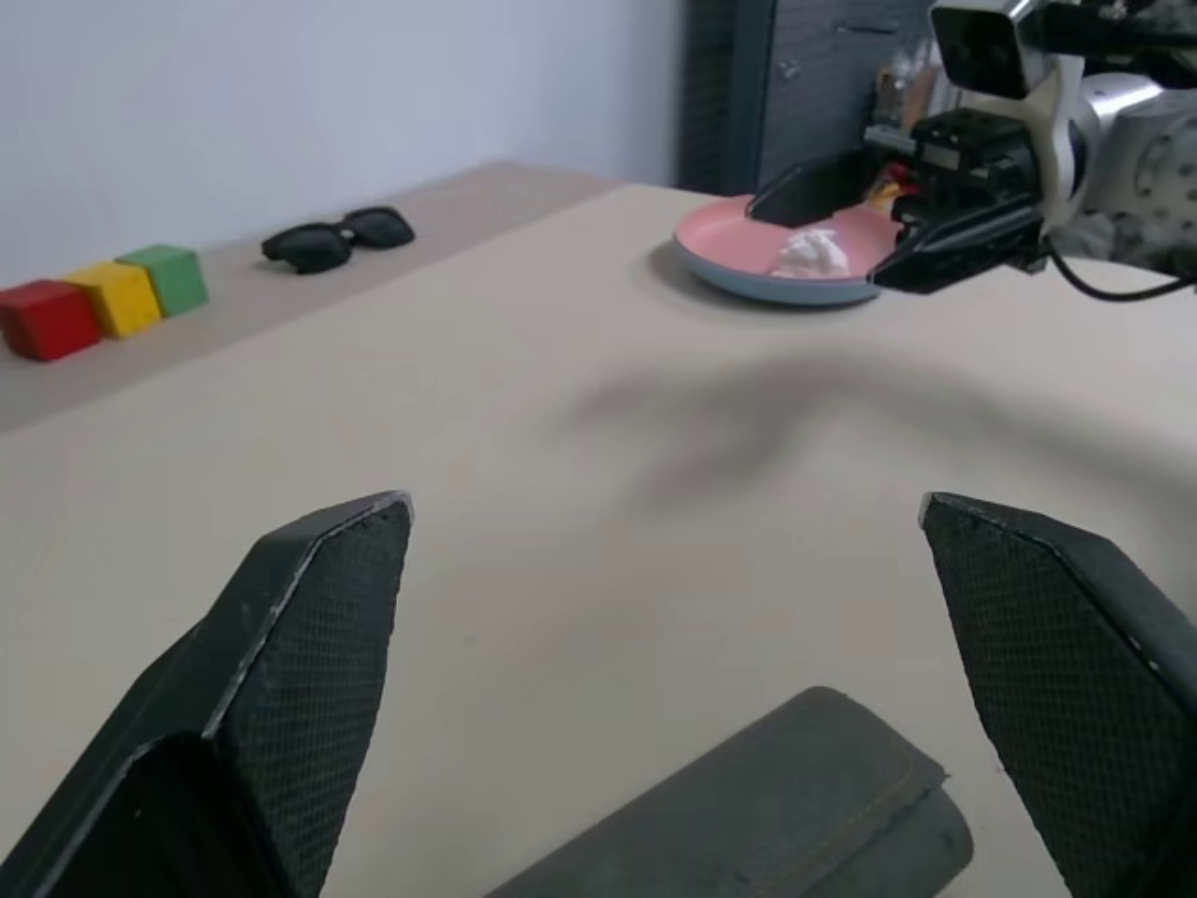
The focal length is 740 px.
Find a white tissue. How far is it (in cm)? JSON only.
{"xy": [812, 253], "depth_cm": 57.6}
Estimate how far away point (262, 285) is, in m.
0.592
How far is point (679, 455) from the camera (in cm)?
38.2
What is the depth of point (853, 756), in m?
0.205
